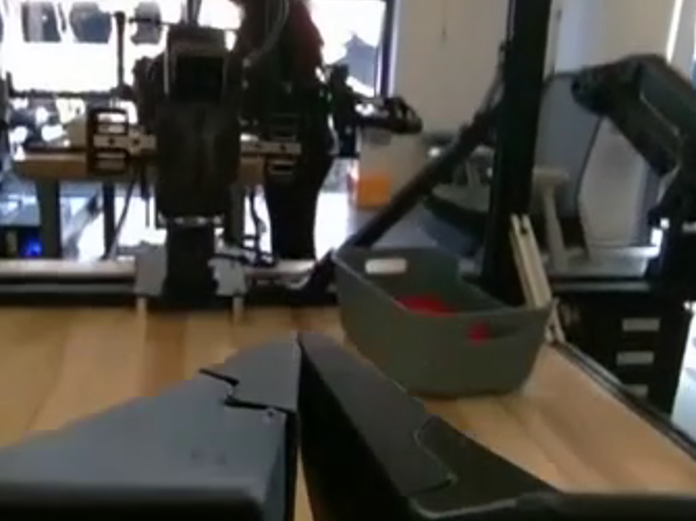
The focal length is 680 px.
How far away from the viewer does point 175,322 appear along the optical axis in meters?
0.692

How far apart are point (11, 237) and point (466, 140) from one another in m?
2.242

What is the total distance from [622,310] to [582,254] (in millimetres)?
1856

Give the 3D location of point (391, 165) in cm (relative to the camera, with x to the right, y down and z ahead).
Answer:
(27.6, -65.7, 472.4)

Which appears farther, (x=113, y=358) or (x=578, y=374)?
(x=578, y=374)

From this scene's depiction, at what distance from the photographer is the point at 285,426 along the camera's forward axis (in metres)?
0.073

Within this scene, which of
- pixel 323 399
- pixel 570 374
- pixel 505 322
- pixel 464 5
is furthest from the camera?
pixel 464 5

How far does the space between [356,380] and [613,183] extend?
4483mm

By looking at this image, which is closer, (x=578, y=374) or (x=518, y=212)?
(x=578, y=374)

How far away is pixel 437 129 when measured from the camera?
16.425 feet

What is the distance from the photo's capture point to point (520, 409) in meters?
0.574

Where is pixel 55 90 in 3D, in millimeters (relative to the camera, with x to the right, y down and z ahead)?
(-1892, -1105, 4080)

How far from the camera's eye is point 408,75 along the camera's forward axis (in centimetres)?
488.7

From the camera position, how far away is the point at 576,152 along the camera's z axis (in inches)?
106.65

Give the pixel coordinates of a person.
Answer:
[266,32]

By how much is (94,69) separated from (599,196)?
10.559ft

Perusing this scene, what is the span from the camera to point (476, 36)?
497.1 centimetres

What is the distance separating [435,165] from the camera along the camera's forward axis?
0.770m
